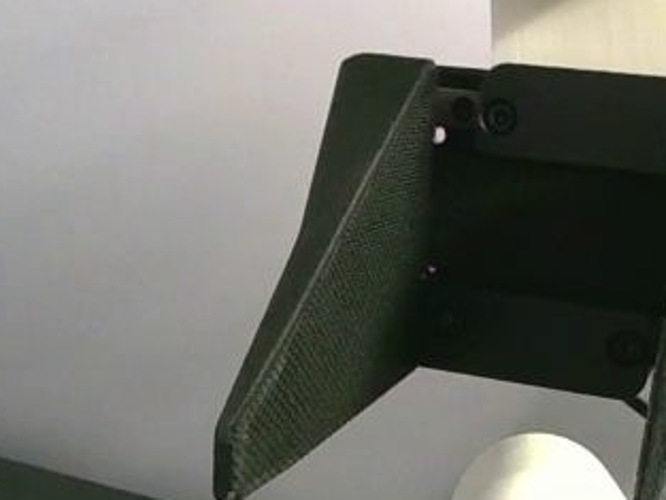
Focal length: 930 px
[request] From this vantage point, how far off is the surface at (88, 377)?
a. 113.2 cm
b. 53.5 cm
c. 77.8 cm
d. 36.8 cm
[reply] c.
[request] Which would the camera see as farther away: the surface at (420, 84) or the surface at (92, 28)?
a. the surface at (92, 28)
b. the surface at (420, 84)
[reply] a.
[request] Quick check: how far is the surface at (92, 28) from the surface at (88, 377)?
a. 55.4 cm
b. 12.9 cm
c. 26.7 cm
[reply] c.
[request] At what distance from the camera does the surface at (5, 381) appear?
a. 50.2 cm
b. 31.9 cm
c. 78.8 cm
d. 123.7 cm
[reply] c.
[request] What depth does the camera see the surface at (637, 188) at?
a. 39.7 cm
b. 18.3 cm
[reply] b.
